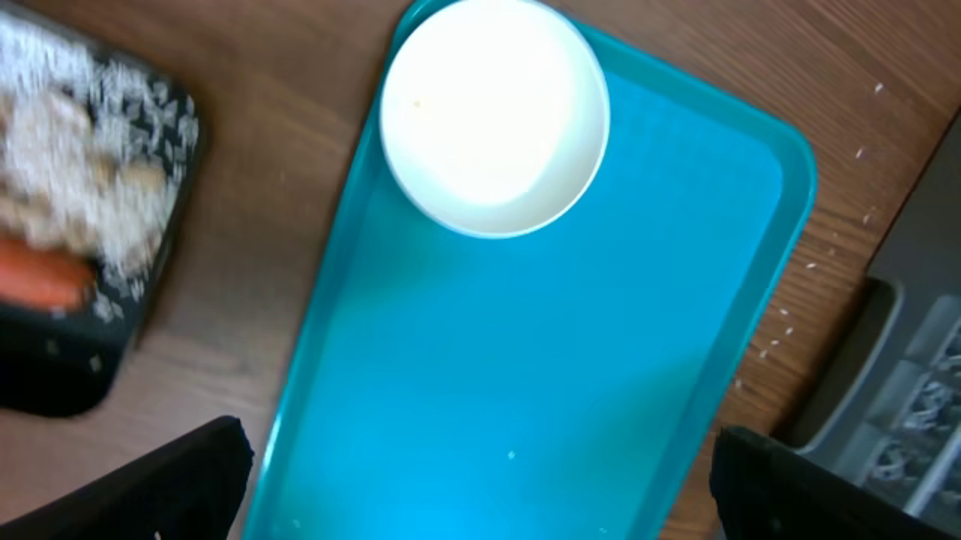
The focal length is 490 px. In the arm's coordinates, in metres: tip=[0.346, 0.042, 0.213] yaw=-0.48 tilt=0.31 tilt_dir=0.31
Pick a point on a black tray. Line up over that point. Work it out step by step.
Black tray: at (62, 350)
Where the gripper would land: (401, 244)
Offset right in the picture ≈ -0.193 m
Offset up in the picture ≈ -0.055 m
Picture right, in the arm's axes = (cos(yaw), sin(yaw)) = (cos(-0.48), sin(-0.48)) = (0.887, -0.462)
Picture up, in the arm's axes = (-sin(yaw), cos(yaw)) = (0.462, 0.887)
Move = offset right × picture right + offset up × picture up = -0.193 × (0.887, -0.462) + (-0.055) × (0.462, 0.887) = (-0.197, 0.040) m
Goal = tip + move = (0.346, 0.042) + (-0.197, 0.040) = (0.149, 0.082) m
Length of the move = √((-0.197)² + 0.040²) = 0.201 m
Already lined up (within 0.02 m)? 0.201 ≥ 0.02, so no
